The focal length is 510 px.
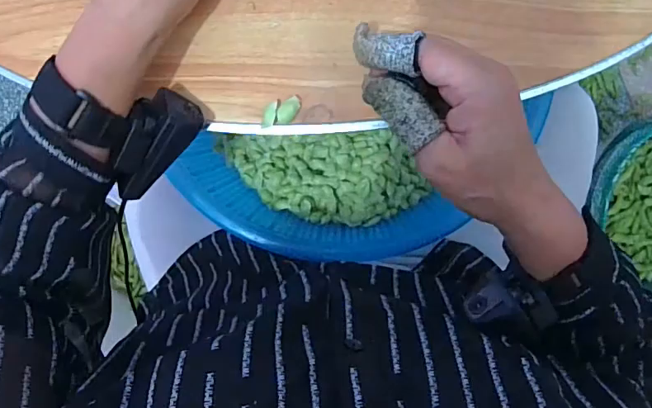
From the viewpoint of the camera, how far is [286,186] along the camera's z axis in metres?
0.502

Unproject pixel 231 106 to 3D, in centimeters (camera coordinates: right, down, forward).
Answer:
(-5.8, -5.8, 30.0)

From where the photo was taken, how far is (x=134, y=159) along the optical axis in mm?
273

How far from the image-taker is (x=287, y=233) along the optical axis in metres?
0.465

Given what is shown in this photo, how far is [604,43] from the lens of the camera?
0.941 feet

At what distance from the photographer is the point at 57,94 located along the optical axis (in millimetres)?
241

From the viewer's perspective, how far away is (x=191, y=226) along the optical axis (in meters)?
0.513

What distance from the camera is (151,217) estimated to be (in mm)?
532

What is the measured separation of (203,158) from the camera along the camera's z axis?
49.4cm

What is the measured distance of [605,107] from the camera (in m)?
1.005

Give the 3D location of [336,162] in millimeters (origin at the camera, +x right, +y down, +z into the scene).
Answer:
(10, -40, 492)
